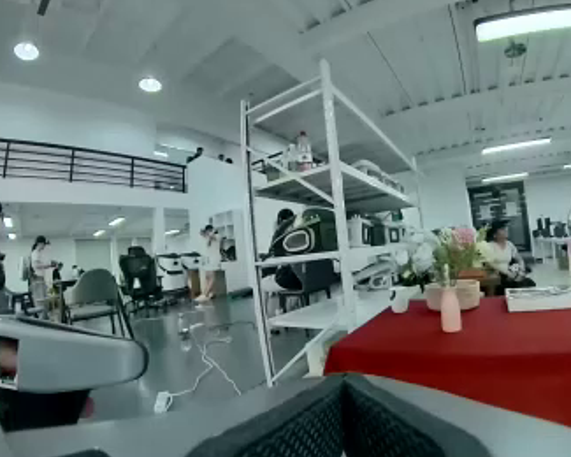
Where along the depth axis is the vase at x=448, y=308, counting from the camera in m?

0.640 metres

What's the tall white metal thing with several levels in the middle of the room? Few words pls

a shelving rack

How far back from the lens is the spot at pixel x=542, y=303 in m?

0.589 metres

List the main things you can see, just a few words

shelf rack, table with red cloth, flowers, chairs, people, power strip

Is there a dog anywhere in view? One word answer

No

Judging by depth only, is the spot at pixel x=322, y=231 nearer to the viewer than the spot at pixel x=522, y=361? True or false?

False

